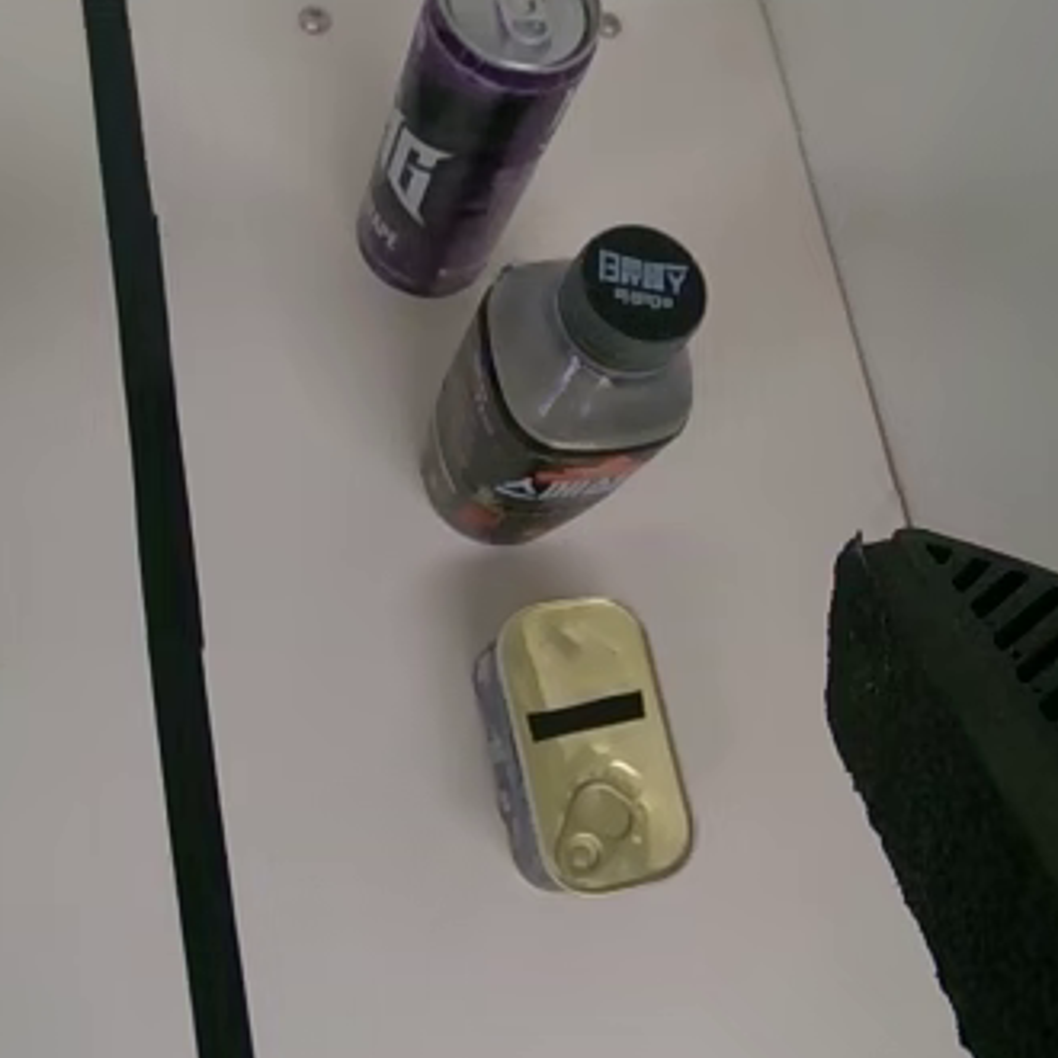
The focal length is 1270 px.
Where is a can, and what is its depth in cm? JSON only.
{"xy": [508, 17], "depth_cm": 39.3}
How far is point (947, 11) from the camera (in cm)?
49.7
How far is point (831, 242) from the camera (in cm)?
58.9
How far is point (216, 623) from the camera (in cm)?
46.0
